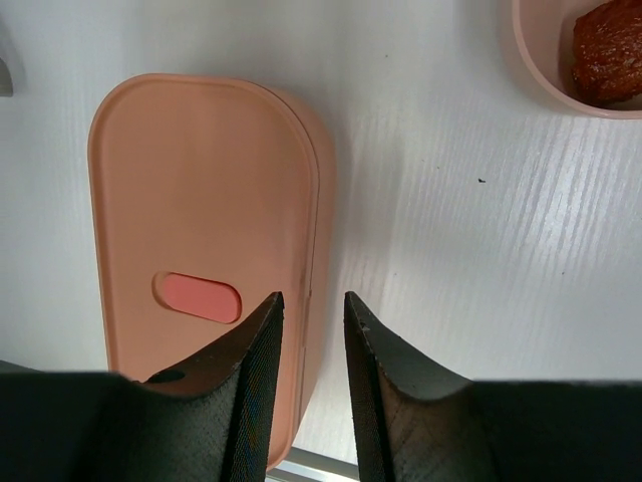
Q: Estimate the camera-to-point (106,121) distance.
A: 16.3 centimeters
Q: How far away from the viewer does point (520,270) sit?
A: 18.5 centimeters
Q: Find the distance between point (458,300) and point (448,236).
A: 3.4 centimeters
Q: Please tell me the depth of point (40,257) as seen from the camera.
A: 26.3 centimeters
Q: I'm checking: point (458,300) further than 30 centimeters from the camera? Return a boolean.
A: false
